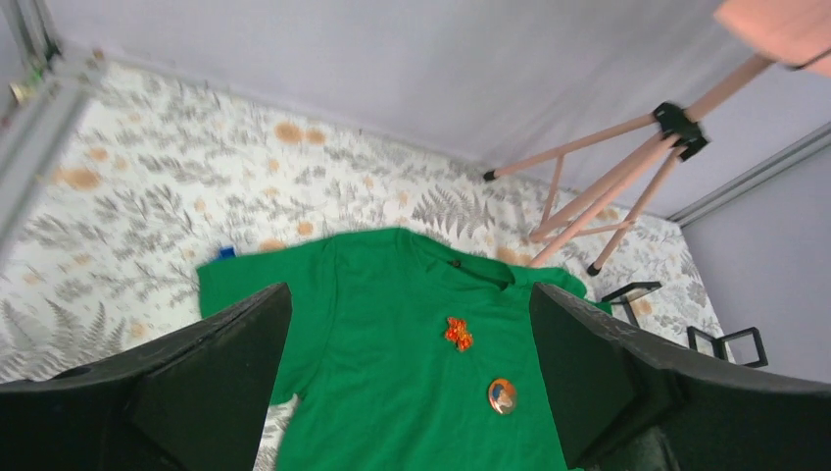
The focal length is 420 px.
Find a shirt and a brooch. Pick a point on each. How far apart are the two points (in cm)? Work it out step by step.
Shirt: pixel (393, 412), depth ≈ 47.9 cm
Brooch: pixel (457, 334), depth ≈ 56.3 cm
Gap across the image ≈ 10.7 cm
Depth gap = 56.3 − 47.9 = 8.4 cm
Straight-line distance = √(gap across the image² + depth gap²) = √(10.7² + 8.4²) = 13.6 cm
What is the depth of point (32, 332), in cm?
38.4
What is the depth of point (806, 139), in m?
0.75
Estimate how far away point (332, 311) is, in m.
0.51
